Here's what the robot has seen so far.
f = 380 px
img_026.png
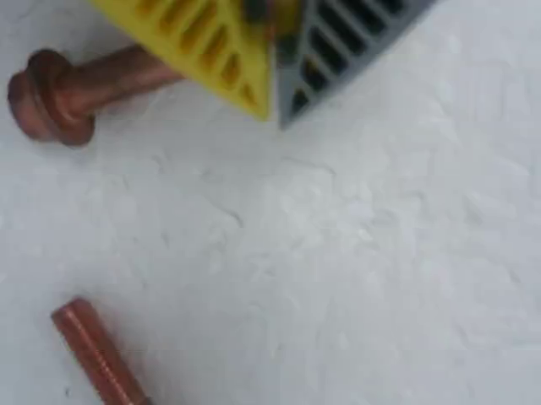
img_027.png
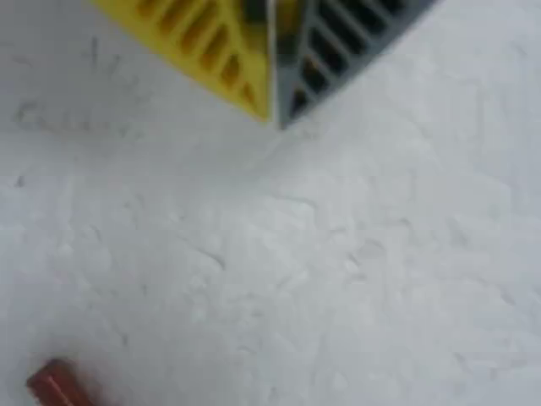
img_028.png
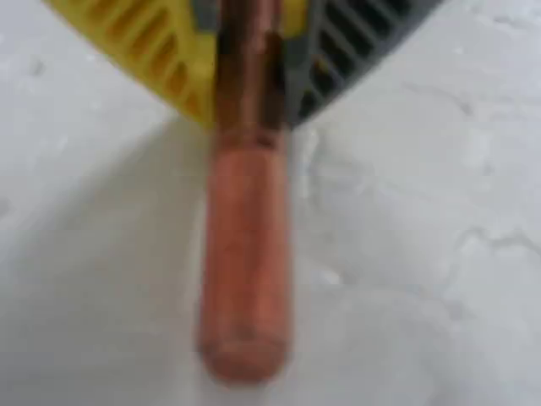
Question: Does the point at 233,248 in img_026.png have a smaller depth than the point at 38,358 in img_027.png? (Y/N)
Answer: Y

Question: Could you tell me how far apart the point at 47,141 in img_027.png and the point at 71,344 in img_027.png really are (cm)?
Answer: 8.5

